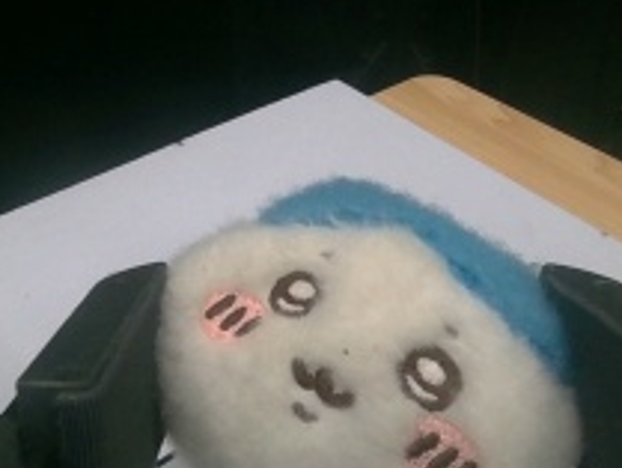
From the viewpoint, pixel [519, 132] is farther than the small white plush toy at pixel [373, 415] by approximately 385 mm.
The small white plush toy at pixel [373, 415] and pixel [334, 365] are 7 mm apart.
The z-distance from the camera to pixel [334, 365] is 73 mm.
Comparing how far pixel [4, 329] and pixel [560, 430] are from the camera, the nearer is pixel [560, 430].
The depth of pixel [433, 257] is 79 mm.
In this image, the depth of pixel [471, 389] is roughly 72 mm.
